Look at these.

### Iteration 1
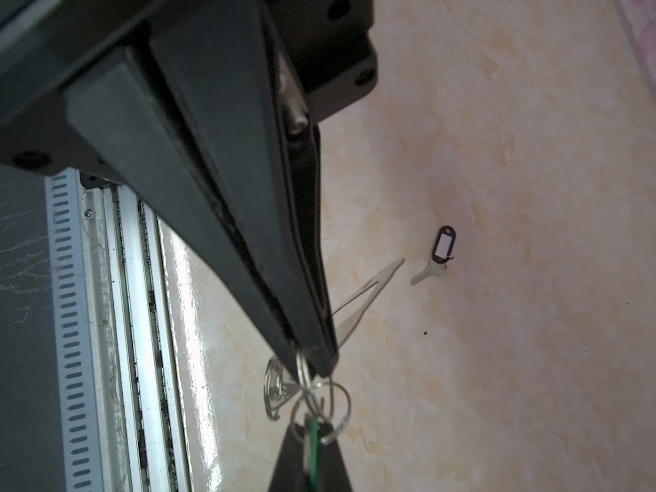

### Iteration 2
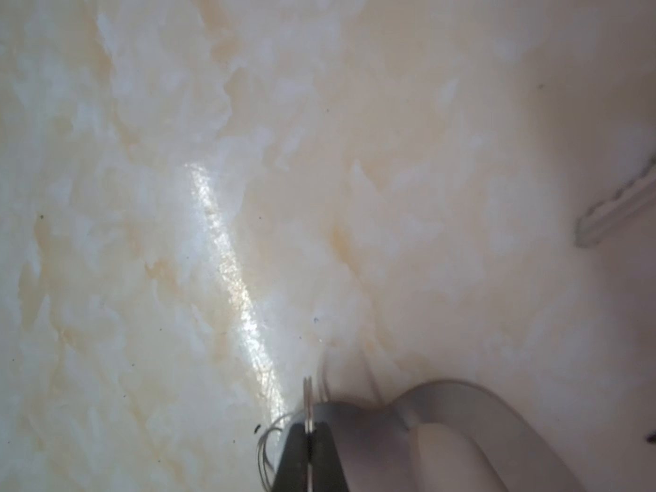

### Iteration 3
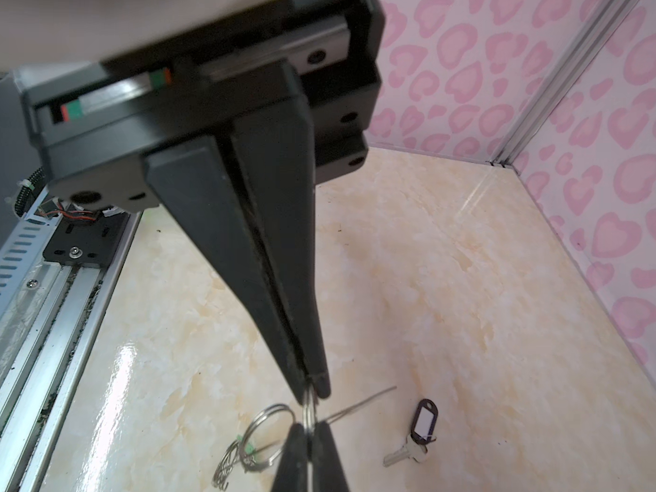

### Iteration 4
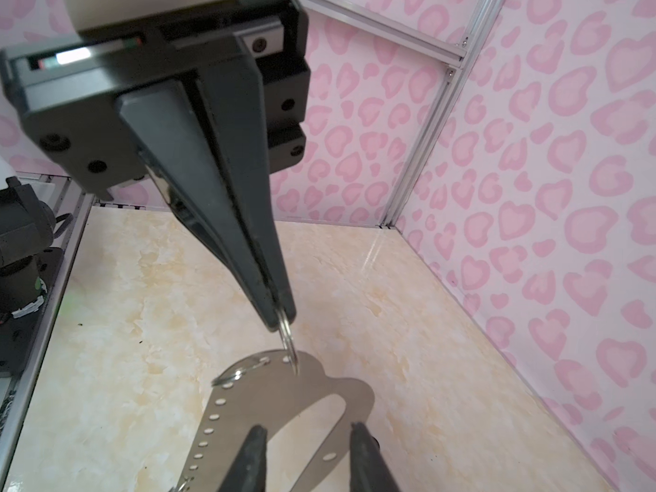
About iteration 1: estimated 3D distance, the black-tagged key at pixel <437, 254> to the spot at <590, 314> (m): 0.204
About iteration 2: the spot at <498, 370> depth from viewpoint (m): 0.104
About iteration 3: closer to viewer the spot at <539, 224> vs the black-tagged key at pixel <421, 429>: black-tagged key at pixel <421, 429>
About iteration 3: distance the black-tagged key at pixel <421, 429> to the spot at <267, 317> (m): 0.315
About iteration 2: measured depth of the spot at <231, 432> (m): 0.120
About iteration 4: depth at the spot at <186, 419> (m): 0.336
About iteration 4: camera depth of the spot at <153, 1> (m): 0.105
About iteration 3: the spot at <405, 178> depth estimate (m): 0.621
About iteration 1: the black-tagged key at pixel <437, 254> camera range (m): 0.409
